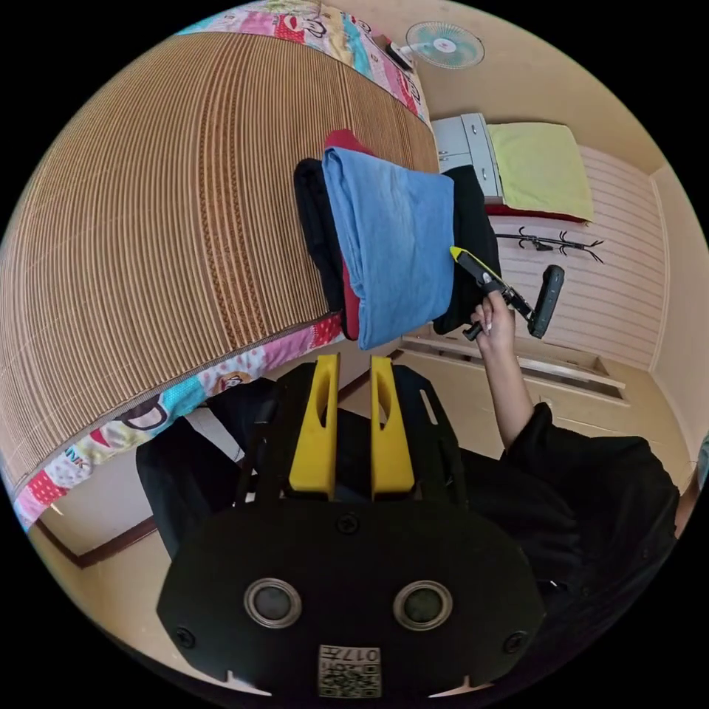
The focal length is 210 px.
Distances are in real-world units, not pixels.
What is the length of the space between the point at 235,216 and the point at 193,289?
13.6 centimetres

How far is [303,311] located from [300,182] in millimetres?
260

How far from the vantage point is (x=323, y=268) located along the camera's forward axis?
15.97 inches

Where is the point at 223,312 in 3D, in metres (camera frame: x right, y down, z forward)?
(-0.209, -0.078, 0.281)

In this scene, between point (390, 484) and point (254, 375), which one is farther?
point (254, 375)

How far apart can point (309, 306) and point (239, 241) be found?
18.6cm

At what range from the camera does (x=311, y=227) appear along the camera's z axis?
0.35 meters

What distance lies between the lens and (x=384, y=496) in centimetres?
6.2

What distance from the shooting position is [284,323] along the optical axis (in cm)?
37.0

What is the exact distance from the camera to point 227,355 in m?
0.30

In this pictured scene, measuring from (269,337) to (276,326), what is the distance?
0.02 m

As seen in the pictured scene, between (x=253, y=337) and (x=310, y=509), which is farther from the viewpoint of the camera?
(x=253, y=337)

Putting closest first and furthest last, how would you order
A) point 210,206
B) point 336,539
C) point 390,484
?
point 336,539 < point 390,484 < point 210,206

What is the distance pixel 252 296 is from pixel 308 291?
0.12 m

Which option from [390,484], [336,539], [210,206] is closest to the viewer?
[336,539]

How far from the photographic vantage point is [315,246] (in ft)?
1.23

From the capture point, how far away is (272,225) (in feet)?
1.00

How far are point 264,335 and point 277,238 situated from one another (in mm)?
178

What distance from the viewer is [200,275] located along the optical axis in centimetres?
24.1

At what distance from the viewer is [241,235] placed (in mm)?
270

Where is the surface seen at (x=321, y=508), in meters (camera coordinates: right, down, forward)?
(-0.010, 0.041, 0.049)

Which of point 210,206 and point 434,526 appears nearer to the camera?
point 434,526

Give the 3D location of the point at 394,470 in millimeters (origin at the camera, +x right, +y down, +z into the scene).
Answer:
(13, 38, 66)
